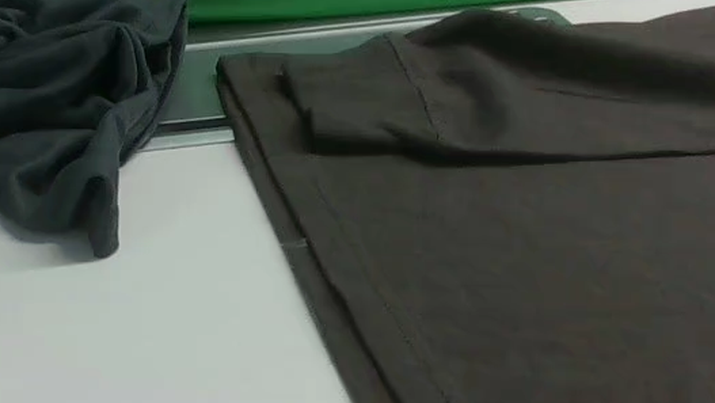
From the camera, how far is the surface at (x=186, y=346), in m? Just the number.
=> 0.412
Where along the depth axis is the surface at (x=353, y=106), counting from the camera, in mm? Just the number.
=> 570
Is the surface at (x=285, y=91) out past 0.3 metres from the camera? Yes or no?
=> yes
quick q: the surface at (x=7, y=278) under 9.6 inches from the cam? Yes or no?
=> no
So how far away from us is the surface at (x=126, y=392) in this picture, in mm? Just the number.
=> 387
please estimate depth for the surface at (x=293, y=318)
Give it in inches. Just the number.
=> 17.0
